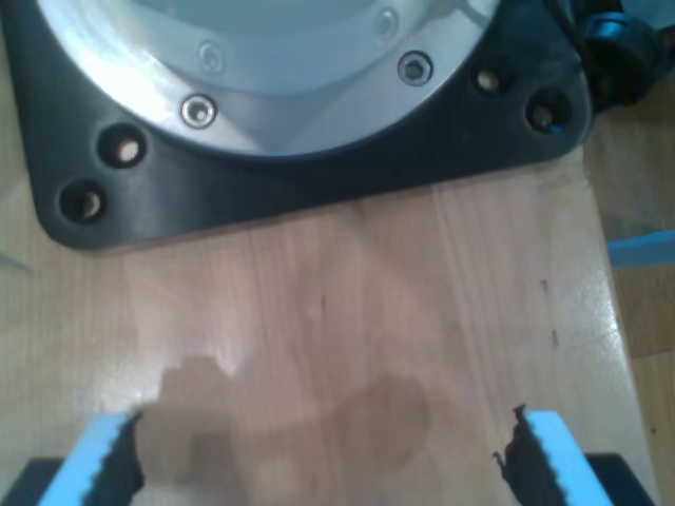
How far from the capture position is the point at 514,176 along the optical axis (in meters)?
0.176

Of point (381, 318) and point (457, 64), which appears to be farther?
point (381, 318)

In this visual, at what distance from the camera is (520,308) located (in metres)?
0.176

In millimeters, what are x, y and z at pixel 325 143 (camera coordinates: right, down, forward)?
(-3, -27, 151)

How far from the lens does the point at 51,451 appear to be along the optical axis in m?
0.171

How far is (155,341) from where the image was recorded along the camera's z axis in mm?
172

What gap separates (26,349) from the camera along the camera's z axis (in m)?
0.171

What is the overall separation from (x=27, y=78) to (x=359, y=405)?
12.2cm

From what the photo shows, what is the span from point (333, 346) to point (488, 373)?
0.043 meters

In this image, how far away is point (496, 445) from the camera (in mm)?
175

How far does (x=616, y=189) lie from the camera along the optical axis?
3.120 ft

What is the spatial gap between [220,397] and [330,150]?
0.073 meters

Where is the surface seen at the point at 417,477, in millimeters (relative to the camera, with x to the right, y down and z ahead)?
(21, 59, 174)

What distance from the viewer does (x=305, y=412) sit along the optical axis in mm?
173

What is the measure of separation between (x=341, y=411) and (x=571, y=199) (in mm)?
85

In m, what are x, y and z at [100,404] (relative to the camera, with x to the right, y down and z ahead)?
(-0.063, 0.039, 0.172)

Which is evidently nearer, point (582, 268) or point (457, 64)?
point (457, 64)

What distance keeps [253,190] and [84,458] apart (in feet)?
0.271

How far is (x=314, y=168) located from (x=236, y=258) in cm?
3.6

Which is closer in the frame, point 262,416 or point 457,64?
point 457,64

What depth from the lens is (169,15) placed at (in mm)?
100
